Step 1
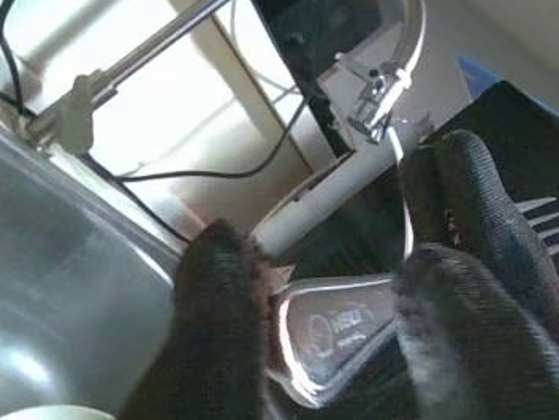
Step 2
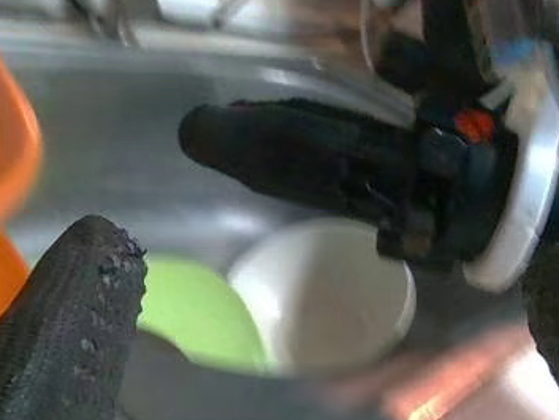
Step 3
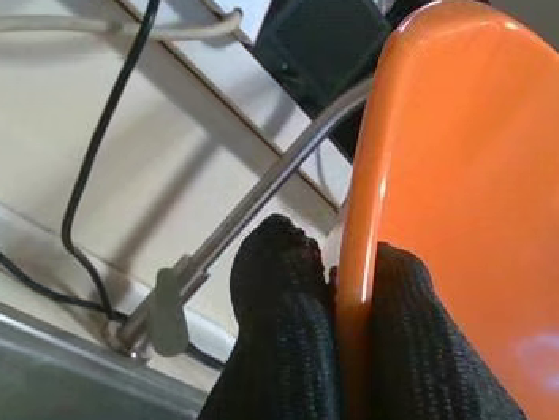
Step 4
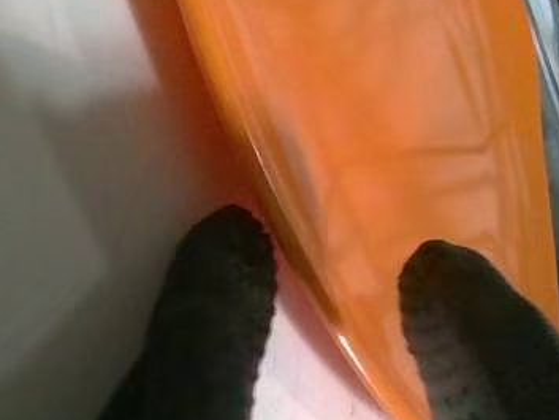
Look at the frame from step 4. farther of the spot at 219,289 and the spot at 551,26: The spot at 551,26.
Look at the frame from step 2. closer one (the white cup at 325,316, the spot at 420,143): The spot at 420,143.
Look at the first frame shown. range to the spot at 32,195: 0.515 m.
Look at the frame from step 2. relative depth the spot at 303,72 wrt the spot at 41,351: 0.589 m.
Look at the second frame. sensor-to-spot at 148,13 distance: 0.516 m.
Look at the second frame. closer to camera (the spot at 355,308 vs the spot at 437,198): The spot at 437,198.
